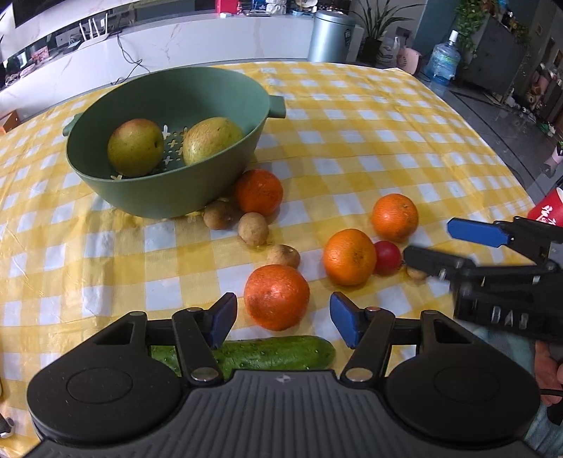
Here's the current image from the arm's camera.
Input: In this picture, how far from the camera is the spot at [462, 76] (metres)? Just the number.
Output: 1.834
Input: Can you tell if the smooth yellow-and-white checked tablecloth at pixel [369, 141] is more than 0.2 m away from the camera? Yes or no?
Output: Yes
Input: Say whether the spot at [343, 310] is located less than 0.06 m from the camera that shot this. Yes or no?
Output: No
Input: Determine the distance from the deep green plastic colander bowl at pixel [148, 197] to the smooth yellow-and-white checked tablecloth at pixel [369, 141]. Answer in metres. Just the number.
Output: 0.291
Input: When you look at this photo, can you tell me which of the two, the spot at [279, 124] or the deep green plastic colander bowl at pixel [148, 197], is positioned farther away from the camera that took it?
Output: spot at [279, 124]
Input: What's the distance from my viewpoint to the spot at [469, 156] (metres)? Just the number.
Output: 0.366
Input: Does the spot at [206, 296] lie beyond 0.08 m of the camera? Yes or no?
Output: Yes
